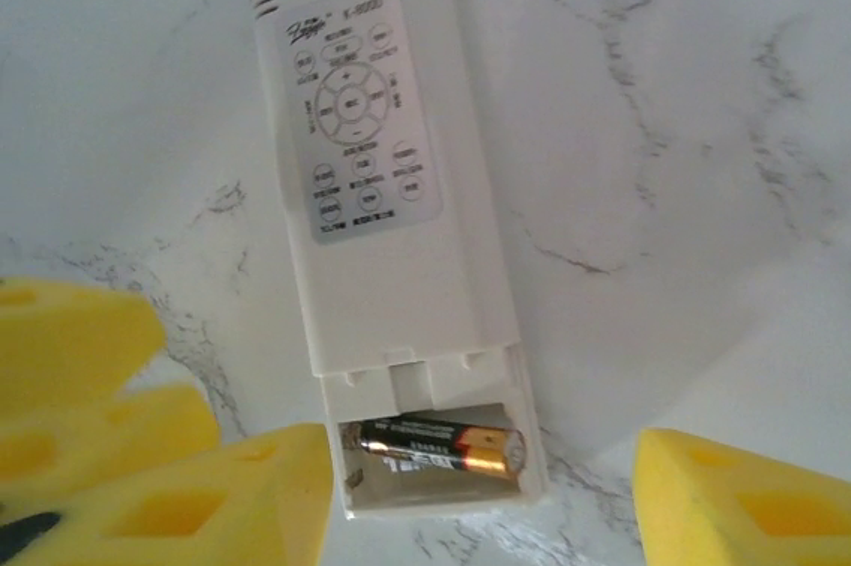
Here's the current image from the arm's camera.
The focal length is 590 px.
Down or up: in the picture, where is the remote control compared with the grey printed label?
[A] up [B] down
B
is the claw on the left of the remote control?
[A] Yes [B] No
B
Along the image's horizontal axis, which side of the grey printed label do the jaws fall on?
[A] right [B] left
A
